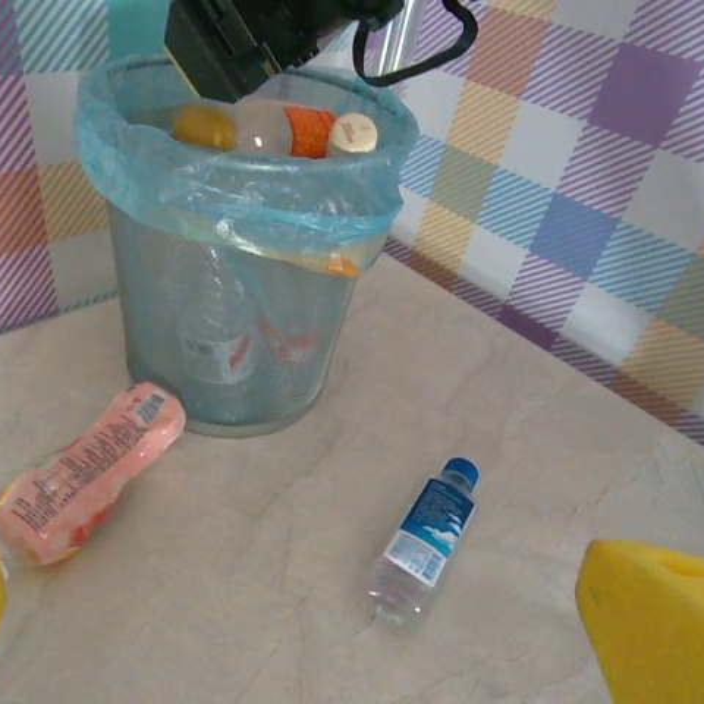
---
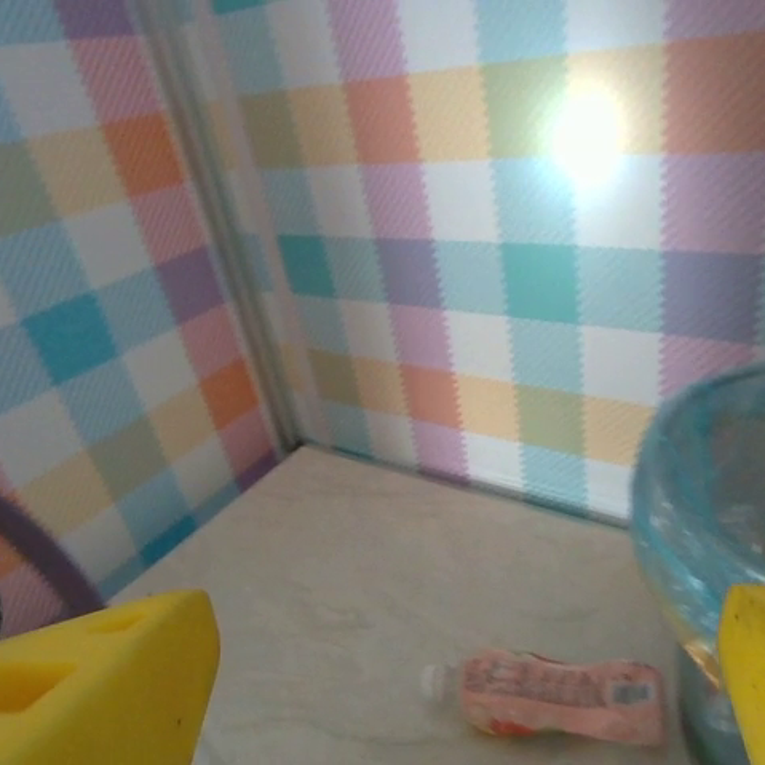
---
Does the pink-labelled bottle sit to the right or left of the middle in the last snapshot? right
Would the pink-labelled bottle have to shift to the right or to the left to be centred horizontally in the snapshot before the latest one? right
